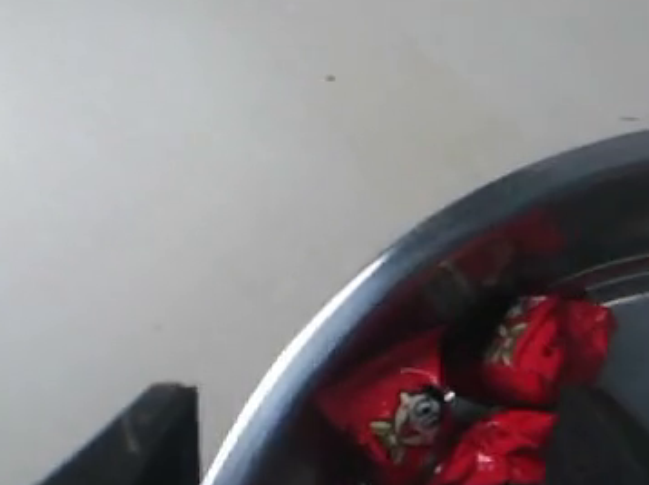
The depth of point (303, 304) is 21.2 centimeters.
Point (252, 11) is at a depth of 23.9 centimeters.
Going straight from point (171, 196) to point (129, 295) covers 2.7 centimeters.
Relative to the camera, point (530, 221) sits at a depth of 17.8 centimeters.
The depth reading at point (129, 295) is 21.9 centimeters.
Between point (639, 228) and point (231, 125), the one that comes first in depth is point (639, 228).
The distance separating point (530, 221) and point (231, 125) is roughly 8.7 centimeters.
